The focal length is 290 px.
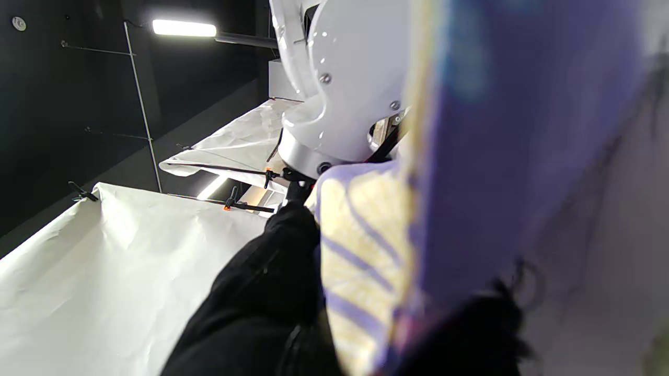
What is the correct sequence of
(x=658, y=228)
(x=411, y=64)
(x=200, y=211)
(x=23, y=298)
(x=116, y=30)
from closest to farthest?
(x=658, y=228), (x=411, y=64), (x=23, y=298), (x=200, y=211), (x=116, y=30)

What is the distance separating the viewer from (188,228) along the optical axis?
0.969 meters

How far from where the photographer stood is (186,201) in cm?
106.8

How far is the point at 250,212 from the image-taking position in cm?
108.3

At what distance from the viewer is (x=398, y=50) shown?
0.151m

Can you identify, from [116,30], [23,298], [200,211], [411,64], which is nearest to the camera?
[411,64]

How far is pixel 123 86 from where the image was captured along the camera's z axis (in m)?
2.901

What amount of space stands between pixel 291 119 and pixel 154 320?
2.600 ft

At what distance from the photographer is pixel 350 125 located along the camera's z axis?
0.611 ft

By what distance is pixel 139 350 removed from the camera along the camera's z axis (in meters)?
0.702

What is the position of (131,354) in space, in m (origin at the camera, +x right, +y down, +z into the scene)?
(-0.484, 0.381, 0.694)

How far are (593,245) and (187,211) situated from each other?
3.599 ft

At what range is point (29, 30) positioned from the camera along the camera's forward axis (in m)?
2.299

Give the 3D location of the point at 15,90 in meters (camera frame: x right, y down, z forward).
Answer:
(-2.564, -0.896, 2.289)

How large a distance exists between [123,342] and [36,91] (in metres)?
2.950

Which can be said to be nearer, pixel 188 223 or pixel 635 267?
pixel 635 267

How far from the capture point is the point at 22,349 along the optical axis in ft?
2.166

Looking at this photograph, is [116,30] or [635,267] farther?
[116,30]

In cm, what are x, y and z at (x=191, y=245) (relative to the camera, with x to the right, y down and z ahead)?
(-44.2, 14.9, 91.9)

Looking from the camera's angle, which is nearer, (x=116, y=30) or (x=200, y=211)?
(x=200, y=211)

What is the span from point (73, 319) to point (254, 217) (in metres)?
0.566

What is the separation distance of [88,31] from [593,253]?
12.803 feet

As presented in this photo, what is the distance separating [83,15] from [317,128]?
376.4 centimetres
